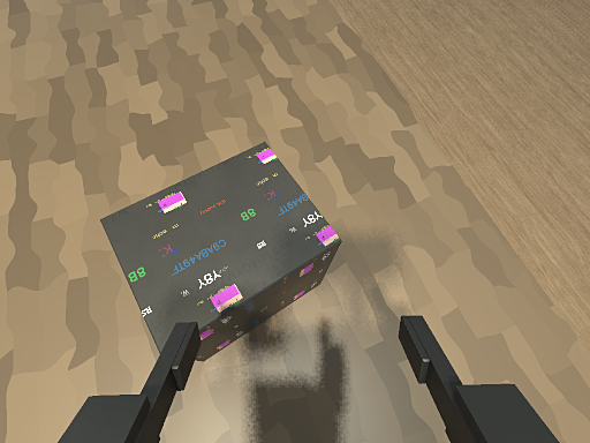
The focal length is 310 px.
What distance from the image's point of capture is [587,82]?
1.355m

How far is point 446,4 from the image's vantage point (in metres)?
1.565

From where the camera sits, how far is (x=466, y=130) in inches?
46.82

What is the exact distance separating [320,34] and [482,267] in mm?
358

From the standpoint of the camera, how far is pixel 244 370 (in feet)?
0.776

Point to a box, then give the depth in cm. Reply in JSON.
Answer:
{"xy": [222, 249], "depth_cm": 17.3}

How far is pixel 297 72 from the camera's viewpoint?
0.387 meters

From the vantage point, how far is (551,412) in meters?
0.235

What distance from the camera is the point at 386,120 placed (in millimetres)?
359

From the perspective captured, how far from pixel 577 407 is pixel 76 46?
0.629 m

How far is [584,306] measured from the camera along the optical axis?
908mm

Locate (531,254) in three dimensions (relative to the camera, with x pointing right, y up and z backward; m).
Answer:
(0.750, -0.104, -0.973)

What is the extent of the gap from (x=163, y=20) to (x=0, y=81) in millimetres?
205

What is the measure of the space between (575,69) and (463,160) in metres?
0.843

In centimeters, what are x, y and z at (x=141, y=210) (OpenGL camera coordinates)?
(-9.1, 0.6, -18.1)

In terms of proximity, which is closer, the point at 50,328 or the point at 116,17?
the point at 50,328

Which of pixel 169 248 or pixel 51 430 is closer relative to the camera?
pixel 169 248

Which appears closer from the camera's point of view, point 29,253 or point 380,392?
point 380,392
